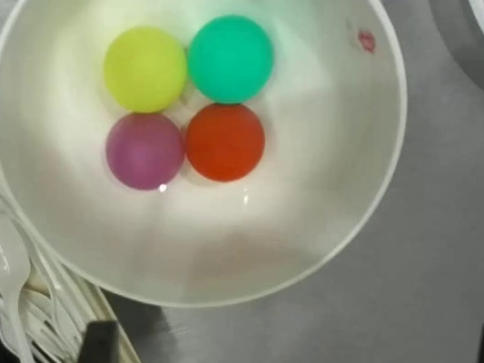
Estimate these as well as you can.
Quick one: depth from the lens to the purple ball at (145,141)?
32.5 cm
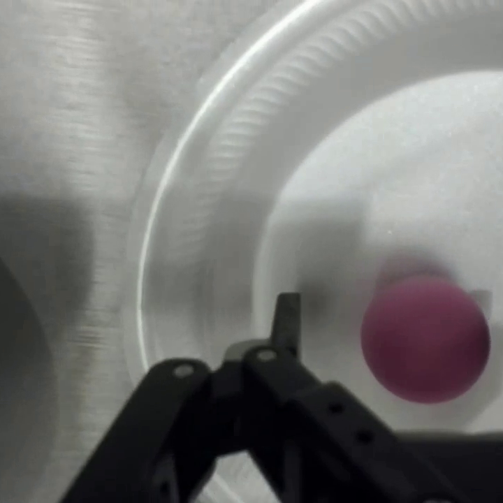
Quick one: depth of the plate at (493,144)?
16.8 cm
